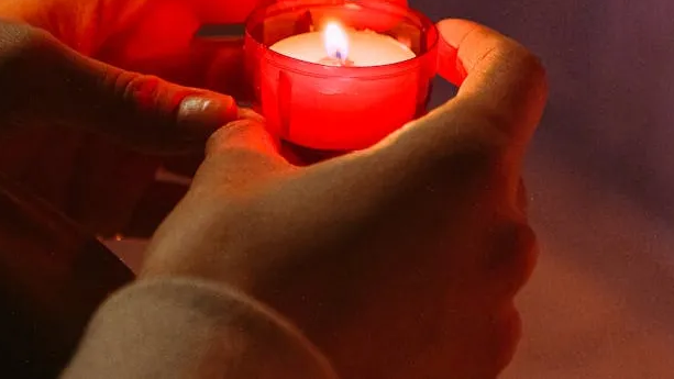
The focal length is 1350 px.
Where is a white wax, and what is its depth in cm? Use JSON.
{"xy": [356, 48], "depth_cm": 42.1}
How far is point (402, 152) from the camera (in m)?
0.344
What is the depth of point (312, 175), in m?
0.344
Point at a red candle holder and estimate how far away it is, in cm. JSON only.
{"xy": [343, 81], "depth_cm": 37.7}
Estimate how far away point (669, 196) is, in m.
0.482
